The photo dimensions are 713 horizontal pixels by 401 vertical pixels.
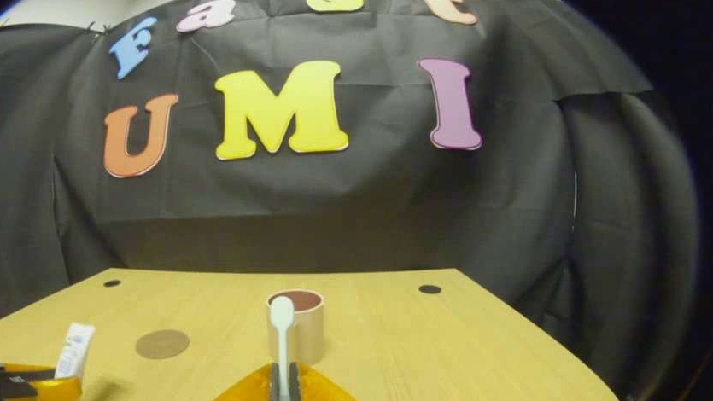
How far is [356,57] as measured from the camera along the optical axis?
68.0 cm

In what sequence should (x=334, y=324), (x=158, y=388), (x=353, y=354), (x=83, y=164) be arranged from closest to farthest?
1. (x=158, y=388)
2. (x=353, y=354)
3. (x=334, y=324)
4. (x=83, y=164)

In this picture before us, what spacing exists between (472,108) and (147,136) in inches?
36.22

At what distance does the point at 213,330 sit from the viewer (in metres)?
0.339

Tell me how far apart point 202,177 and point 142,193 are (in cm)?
20.9

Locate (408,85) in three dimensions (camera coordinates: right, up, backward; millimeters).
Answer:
(156, 351, -668)

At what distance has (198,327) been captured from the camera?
0.343 m

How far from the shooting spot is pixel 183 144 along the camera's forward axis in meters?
0.632

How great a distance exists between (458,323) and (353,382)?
0.233 meters

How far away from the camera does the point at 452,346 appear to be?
0.332 metres

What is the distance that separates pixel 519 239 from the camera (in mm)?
681

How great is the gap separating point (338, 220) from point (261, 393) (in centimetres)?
57.9

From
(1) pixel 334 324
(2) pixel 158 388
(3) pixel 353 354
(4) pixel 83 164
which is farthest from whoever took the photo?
(4) pixel 83 164

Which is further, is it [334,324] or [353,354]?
[334,324]

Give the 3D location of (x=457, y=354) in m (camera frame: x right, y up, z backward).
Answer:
(0.158, -0.230, -0.310)

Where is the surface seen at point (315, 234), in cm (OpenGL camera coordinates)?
(-10.0, -9.4, -66.1)

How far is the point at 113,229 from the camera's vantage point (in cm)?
58.2

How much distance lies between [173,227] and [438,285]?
2.301 feet

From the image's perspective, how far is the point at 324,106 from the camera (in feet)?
2.179

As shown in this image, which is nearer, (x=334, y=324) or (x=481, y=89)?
(x=334, y=324)

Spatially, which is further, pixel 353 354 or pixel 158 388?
pixel 353 354

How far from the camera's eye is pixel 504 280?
0.684 meters

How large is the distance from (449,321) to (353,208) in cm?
36.8
